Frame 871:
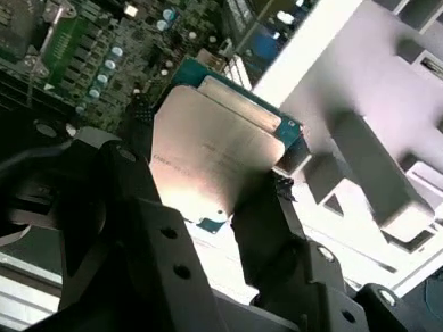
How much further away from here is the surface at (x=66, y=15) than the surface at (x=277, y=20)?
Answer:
9.0cm
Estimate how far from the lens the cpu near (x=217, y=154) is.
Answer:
14.9cm
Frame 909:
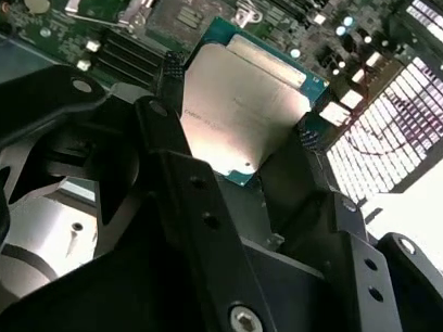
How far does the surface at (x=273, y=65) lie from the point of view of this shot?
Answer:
13.8cm
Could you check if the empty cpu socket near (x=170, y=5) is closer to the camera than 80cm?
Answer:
Yes
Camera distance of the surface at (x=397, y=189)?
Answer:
28.5cm
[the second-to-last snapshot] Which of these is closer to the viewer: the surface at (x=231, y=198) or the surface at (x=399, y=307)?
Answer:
The surface at (x=399, y=307)
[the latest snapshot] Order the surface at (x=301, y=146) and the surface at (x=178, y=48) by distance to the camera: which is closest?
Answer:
The surface at (x=301, y=146)
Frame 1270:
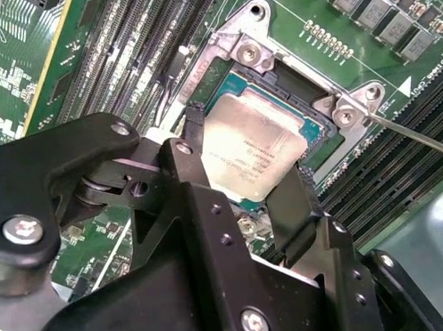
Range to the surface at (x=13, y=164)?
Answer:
7.3cm
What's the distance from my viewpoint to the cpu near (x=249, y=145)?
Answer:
14.5cm
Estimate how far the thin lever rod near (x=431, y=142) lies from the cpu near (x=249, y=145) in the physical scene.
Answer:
6.4cm
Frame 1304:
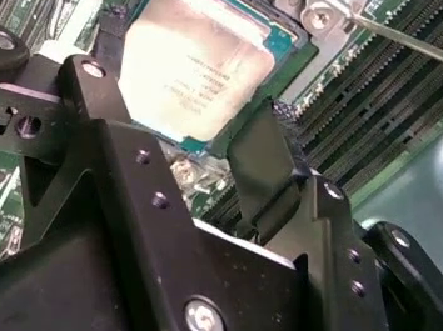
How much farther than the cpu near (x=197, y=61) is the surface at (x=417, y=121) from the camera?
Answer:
2.9cm
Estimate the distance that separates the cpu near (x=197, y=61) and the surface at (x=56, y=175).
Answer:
6.1cm
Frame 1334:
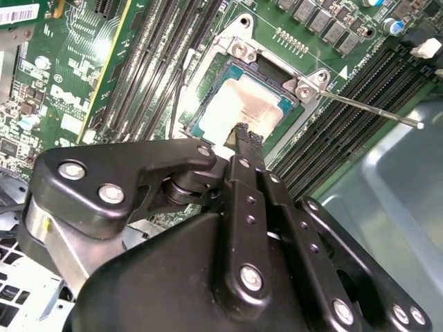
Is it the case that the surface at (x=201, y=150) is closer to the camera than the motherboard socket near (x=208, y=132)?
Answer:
Yes
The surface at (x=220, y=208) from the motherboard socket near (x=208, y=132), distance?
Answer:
9.0cm
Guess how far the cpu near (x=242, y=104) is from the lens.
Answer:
16.7cm
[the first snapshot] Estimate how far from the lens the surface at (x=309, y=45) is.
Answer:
21.6cm
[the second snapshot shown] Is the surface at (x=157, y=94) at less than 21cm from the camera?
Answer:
Yes
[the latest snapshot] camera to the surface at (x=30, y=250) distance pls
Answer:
7.8cm
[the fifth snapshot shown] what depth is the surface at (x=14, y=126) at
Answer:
19.2cm
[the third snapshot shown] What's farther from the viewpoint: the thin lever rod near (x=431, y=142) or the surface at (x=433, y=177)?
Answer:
The surface at (x=433, y=177)
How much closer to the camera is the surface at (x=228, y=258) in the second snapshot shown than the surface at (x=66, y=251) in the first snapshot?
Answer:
2.8cm
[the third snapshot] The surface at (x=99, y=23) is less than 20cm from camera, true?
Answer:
Yes
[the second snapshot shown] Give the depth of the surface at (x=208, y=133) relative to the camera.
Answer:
15.0cm
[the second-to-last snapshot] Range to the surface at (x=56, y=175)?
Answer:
10.5cm
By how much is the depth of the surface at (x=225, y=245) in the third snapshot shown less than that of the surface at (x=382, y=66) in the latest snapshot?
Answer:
8.2cm
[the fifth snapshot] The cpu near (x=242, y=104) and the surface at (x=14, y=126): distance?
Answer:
16.1cm
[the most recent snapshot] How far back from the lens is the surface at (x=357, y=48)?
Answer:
15.5cm
